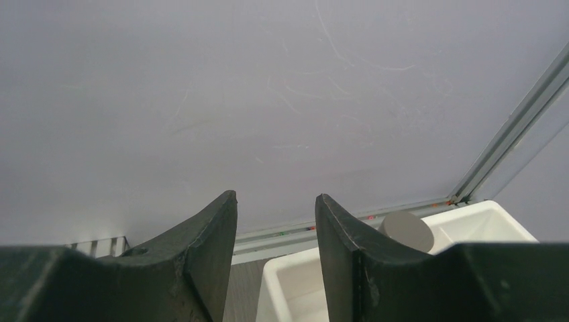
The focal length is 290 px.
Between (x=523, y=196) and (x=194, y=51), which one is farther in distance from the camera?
(x=523, y=196)

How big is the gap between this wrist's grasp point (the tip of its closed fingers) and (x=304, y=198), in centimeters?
40.6

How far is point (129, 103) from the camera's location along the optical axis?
0.34m

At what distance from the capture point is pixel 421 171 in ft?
1.93

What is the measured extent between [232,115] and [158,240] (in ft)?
1.03

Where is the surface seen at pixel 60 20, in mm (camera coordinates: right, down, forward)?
(-205, -134, 267)

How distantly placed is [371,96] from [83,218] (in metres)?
0.47

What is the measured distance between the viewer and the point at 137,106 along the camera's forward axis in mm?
343

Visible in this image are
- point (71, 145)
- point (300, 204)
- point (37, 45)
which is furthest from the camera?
point (300, 204)

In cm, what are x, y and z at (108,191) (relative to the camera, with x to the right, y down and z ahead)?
(-25.1, 3.9, 41.9)

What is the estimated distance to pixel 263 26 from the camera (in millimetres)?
317

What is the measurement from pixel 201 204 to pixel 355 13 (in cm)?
36.2

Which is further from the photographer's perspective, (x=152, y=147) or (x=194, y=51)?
(x=152, y=147)

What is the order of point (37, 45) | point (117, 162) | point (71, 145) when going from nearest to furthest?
1. point (37, 45)
2. point (71, 145)
3. point (117, 162)

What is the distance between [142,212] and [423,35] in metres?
0.48

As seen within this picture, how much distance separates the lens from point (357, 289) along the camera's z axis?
69mm

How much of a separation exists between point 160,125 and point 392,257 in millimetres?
357

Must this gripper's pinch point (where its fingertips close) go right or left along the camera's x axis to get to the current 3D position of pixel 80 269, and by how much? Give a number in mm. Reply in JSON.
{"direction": "left", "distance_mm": 23}

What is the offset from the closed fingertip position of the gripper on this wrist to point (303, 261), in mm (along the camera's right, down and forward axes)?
(19, 51, 59)

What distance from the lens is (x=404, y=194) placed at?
633 mm

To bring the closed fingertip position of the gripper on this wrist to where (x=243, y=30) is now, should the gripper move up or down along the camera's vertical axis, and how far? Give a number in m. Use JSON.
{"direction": "up", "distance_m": 0.164}

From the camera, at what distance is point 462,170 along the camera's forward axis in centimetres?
62.8

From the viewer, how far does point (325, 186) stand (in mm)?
540

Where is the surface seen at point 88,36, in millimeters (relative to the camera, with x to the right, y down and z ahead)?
(-188, -126, 281)

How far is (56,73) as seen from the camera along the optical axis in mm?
296

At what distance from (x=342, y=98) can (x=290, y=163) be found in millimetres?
132

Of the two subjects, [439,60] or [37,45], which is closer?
[37,45]
